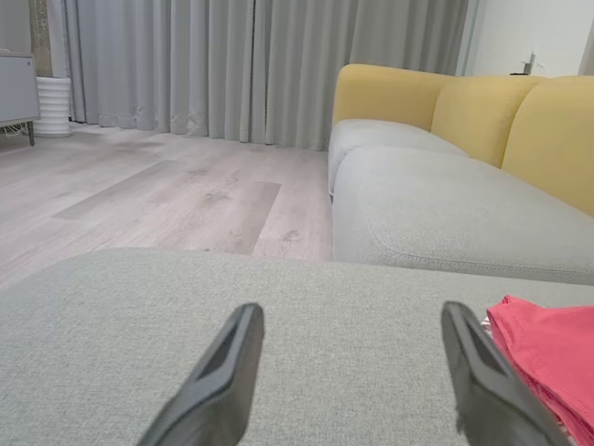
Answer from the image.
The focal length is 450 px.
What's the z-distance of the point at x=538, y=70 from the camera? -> Depth: 208.2 cm.
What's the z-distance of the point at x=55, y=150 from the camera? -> Depth: 277.2 cm.
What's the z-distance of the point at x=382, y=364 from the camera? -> Depth: 29.1 cm.
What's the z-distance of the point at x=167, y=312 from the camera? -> Depth: 35.4 cm.
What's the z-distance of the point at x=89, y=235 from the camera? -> Depth: 152.7 cm.
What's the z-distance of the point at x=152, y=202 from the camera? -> Depth: 193.1 cm.
